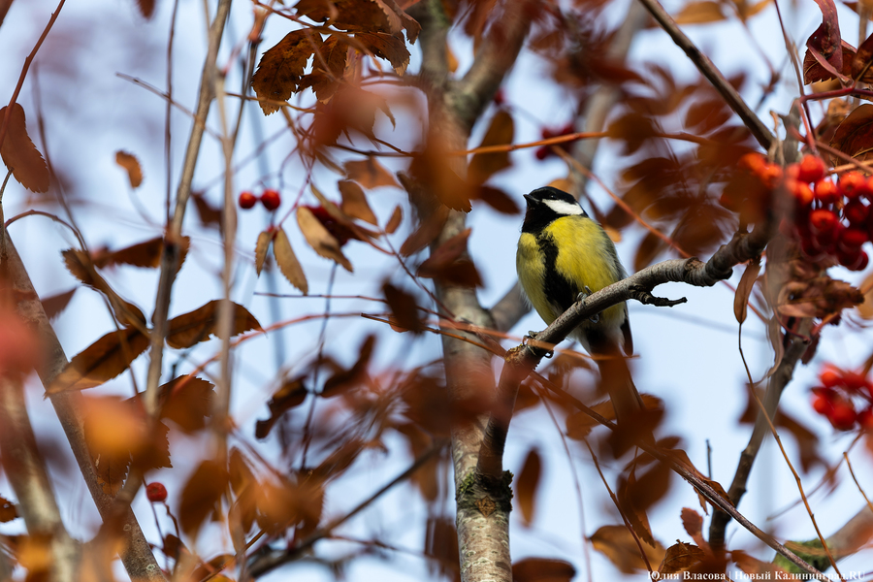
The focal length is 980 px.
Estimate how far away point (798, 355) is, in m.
0.40
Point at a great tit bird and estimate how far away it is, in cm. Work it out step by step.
Location: (573, 274)
Edge pixels: (536, 190), (635, 415)
Size in pixels = √((635 - 536)² + (415 - 190)²) = 246 px
Physical size ≈ 12.5 cm
Depth = focal length × physical size / size in pixels = 980 × 12.5 / 246 = 49.8 cm
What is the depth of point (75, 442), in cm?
30.0
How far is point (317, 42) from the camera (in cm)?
31.2
